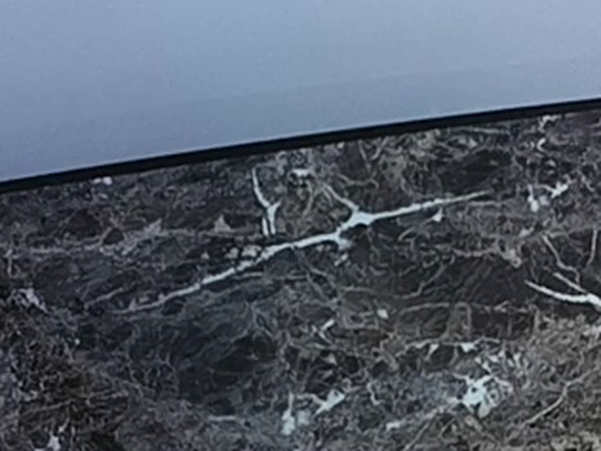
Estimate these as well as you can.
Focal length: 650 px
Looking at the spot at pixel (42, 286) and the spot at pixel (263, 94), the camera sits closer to the spot at pixel (42, 286).
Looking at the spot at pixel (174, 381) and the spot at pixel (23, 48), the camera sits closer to the spot at pixel (174, 381).
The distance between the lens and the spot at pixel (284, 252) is 47.3 centimeters.
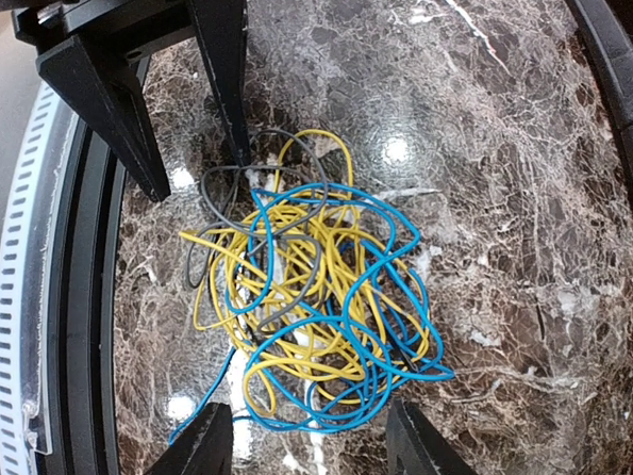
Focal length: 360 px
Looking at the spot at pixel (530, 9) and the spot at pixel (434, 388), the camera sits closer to the spot at pixel (434, 388).
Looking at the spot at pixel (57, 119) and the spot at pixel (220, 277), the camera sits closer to the spot at pixel (220, 277).
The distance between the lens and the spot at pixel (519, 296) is 15.7 centimeters.
